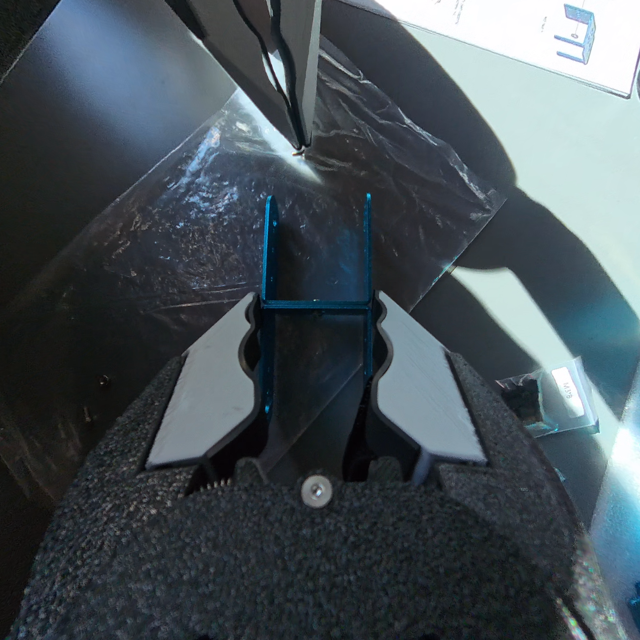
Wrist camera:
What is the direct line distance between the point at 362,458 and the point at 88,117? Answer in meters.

About 0.268 m apart.

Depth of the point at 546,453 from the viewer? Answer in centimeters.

16.6 cm.

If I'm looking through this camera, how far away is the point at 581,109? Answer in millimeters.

Estimated at 187 mm.

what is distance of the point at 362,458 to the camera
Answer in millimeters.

Estimated at 159 mm.

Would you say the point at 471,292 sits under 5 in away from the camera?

No.

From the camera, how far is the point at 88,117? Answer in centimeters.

It's about 16.7 cm away.

